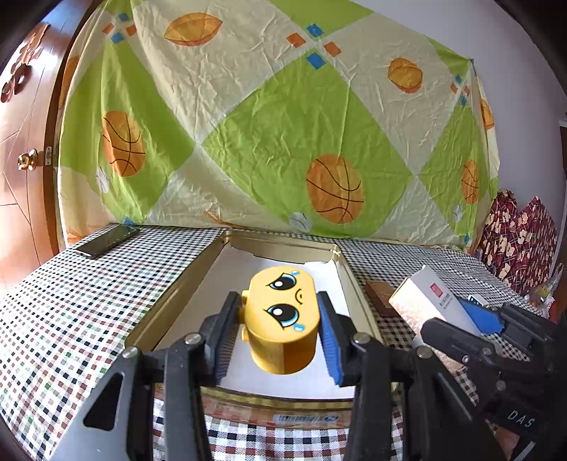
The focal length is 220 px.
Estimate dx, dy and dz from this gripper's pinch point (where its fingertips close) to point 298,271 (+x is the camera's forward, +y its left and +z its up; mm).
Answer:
(3, -13, 17)

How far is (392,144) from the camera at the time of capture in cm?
45.2

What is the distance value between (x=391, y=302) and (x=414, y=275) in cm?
2.5

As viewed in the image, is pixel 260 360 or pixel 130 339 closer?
pixel 260 360

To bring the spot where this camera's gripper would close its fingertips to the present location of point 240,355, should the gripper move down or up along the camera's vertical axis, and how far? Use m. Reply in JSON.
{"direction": "down", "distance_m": 0.068}

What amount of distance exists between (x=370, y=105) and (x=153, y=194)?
1.819ft

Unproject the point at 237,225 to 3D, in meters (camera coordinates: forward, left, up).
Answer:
(0.513, 0.094, 0.042)

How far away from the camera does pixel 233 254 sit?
35.7 cm

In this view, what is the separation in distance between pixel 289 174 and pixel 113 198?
43.2cm

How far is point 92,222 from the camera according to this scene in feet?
1.44

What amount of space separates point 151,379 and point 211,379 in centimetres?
2.6

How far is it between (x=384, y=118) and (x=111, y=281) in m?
0.65

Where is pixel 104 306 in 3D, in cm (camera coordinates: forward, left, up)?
(19.8, 21.4, -7.9)

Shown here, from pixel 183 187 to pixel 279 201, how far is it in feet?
0.73

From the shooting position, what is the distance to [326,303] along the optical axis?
10.4 cm

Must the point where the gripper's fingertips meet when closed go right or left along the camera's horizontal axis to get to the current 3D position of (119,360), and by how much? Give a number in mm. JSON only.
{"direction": "left", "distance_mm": 60}

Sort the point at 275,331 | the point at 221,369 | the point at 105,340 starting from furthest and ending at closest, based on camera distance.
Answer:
the point at 105,340 → the point at 275,331 → the point at 221,369

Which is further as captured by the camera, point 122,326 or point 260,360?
point 122,326

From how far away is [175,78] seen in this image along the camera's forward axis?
33.4 cm

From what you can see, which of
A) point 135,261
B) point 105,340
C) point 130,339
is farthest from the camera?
point 135,261

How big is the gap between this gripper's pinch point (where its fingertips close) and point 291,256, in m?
0.25

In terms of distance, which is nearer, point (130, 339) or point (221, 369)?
point (221, 369)

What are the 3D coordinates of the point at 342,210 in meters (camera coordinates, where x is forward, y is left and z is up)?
(0.497, -0.156, 0.076)

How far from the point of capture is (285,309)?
105 mm

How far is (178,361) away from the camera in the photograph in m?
0.06

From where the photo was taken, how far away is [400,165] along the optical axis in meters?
0.47

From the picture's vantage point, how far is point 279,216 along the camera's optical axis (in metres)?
0.51
